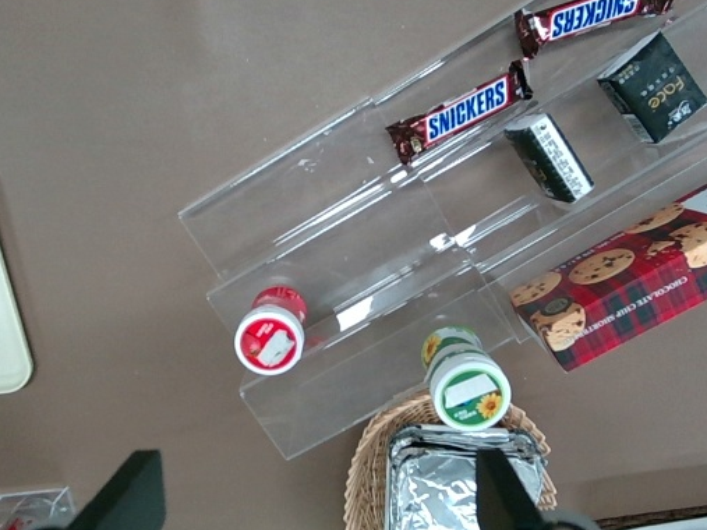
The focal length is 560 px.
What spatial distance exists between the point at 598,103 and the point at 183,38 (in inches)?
15.92

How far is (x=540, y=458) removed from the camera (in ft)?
1.79

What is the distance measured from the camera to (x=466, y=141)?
54.4cm

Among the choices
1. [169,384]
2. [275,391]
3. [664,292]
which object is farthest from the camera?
[169,384]

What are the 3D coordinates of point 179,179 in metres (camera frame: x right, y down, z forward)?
(-0.173, -0.085, 0.553)

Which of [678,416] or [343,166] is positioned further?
[678,416]

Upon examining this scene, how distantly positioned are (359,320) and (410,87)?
0.771ft

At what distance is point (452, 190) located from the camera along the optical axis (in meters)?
0.56

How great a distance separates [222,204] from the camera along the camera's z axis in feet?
1.82

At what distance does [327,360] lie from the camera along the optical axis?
53.0 cm

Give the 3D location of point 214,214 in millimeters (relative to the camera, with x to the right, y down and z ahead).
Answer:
(-140, -51, 558)

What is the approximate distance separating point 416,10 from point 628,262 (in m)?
0.30

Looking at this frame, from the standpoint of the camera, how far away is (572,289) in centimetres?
41.9

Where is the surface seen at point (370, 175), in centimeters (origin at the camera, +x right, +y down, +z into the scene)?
(1.7, -9.0, 55.1)

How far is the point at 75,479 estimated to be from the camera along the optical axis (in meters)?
0.64

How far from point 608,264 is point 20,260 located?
55.8 centimetres

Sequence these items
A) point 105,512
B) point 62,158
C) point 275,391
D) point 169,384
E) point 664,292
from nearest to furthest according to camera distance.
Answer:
point 105,512
point 664,292
point 275,391
point 62,158
point 169,384

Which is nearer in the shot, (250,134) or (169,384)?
(250,134)

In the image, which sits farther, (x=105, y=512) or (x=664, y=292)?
(x=664, y=292)

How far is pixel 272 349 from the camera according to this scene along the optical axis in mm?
414

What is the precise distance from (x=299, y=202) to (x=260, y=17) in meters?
0.18

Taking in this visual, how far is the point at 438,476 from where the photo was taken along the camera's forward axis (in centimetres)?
54.6

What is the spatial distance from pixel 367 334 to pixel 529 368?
0.21 meters
